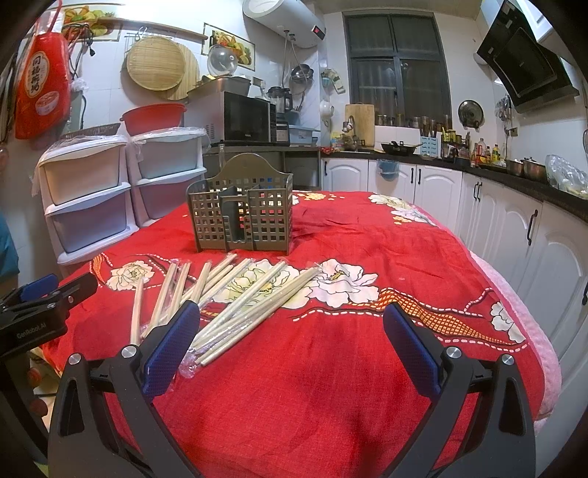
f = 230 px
The surface at (98, 222) appears at a camera distance of 551 mm.
Measured from the camera, the table at (368, 386) is 139 mm away.
Seen from the camera, the surface at (287, 324) lies at a depth of 213 mm.
For the surface at (366, 427) versus the surface at (159, 228), closer to the camera is the surface at (366, 427).
The range from the camera to the surface at (110, 342) is 162 mm.
